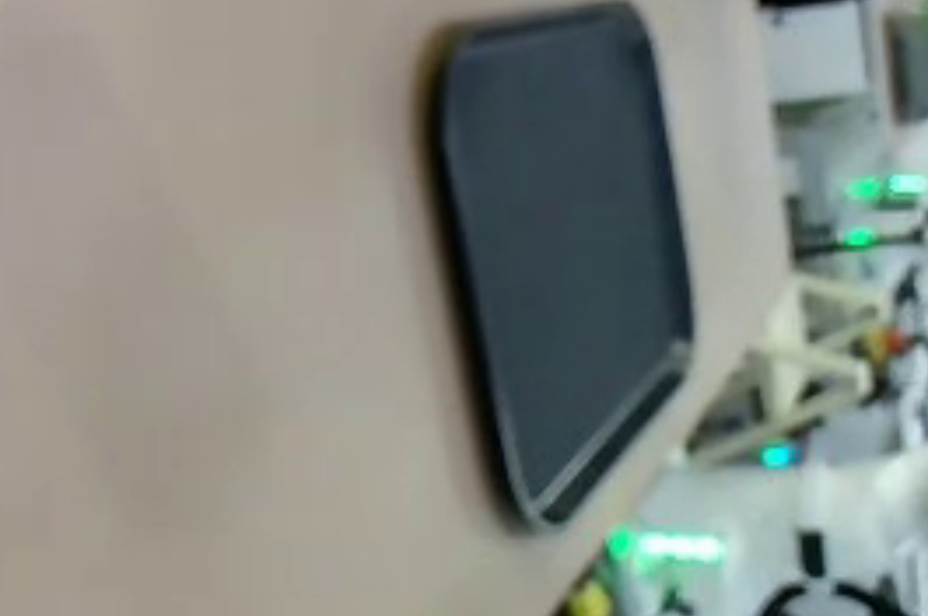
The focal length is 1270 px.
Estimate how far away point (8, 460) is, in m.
0.341
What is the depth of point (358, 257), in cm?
52.1
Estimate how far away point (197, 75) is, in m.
0.425
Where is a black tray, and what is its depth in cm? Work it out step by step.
Position in the image: (555, 159)
Edge pixels: (532, 20), (603, 472)
Apparent size = √((603 - 532)² + (472 - 20)²) = 458 px
Actual size ≈ 25.9 cm
Distance from the camera = focal length × actual size / apparent size = 1270 × 25.9 / 458 = 71.8 cm
